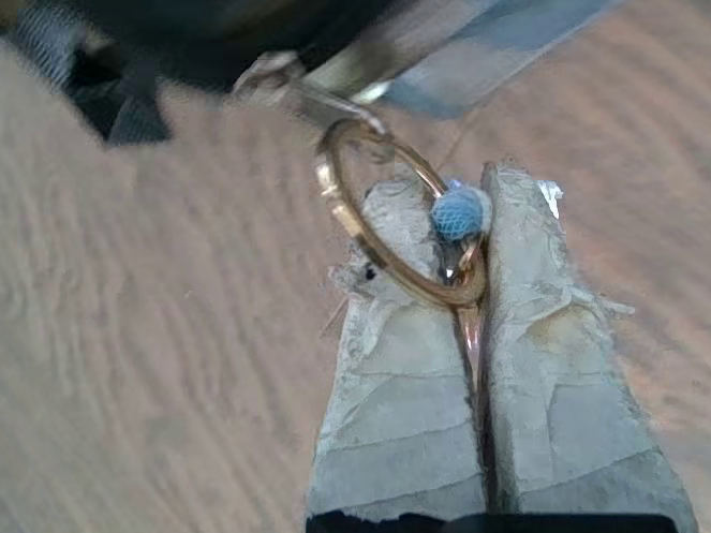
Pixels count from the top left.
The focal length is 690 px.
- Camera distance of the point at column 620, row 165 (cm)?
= 24.9
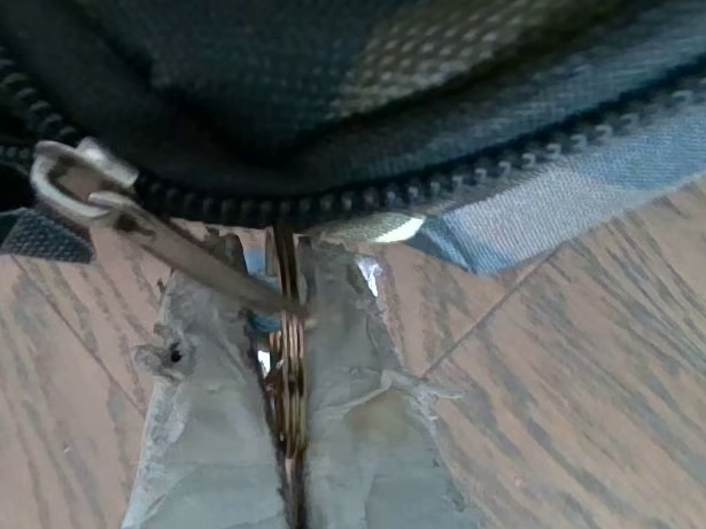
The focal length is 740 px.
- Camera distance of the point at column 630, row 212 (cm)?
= 21.1
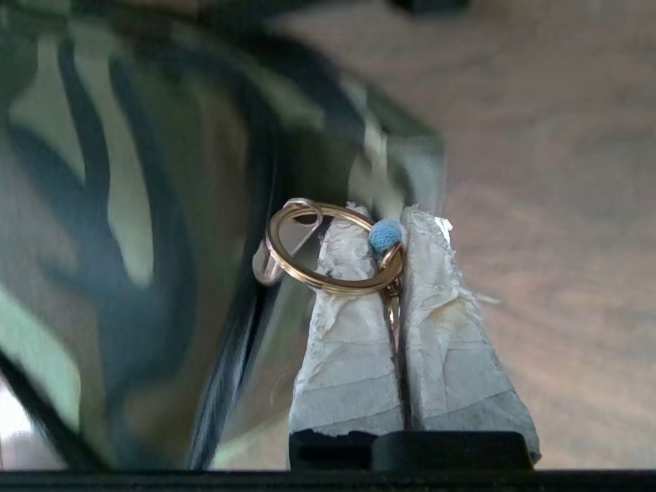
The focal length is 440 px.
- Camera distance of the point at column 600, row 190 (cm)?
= 21.9
